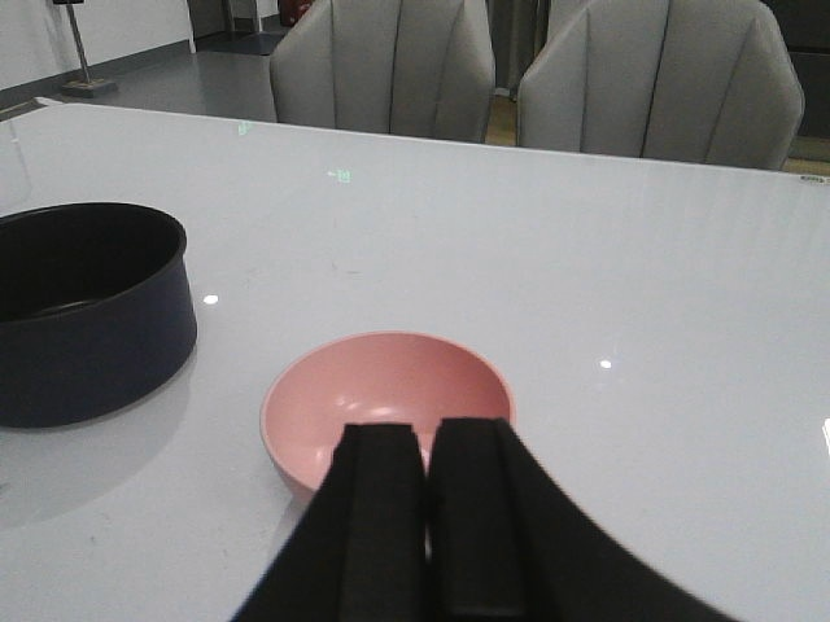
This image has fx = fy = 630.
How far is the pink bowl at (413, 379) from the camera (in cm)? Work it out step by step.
Actual span ≈ 14.1 cm
Edge pixels: (264, 437), (492, 368)
Span in the image = √((492 - 264)² + (437 - 368)²) = 238 px
Distance from the camera = focal length × actual span / span in the image = 630 × 14.1 / 238 = 37.3 cm
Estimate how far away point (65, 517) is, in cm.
35.4
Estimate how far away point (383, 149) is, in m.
0.877
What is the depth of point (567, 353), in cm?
47.8
